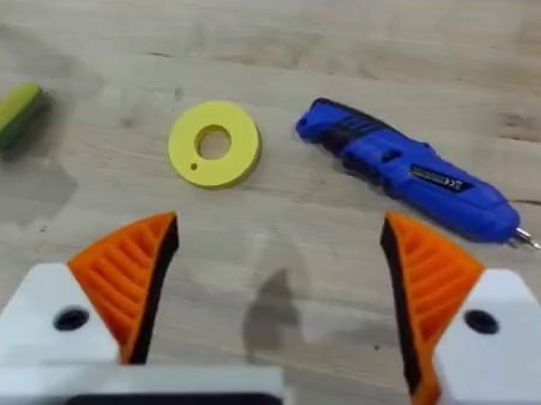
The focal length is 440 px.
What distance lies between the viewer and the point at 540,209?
1.297 ft

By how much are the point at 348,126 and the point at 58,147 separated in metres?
0.303

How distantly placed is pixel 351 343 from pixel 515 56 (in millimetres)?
327

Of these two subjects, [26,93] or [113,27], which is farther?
[113,27]

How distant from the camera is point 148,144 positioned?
0.449 metres

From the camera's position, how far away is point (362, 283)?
39.3cm

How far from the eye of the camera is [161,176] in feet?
1.439

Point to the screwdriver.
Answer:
(415, 175)

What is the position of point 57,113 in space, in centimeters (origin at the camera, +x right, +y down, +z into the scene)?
(-23.2, -9.7, 46.9)

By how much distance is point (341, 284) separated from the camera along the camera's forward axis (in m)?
0.395

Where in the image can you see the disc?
(214, 143)

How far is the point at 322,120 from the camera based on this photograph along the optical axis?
40.0 cm

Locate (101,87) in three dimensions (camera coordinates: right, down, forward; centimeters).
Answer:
(-18.5, -12.7, 47.3)

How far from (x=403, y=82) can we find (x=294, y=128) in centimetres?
12.0

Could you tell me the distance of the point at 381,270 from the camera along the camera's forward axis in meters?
0.395

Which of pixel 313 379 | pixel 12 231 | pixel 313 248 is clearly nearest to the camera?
pixel 313 379

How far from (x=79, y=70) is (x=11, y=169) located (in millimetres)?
130

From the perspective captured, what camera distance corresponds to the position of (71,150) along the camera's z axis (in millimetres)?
456

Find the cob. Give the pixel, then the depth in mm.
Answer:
(8,119), 439 mm

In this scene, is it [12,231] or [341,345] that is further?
[12,231]
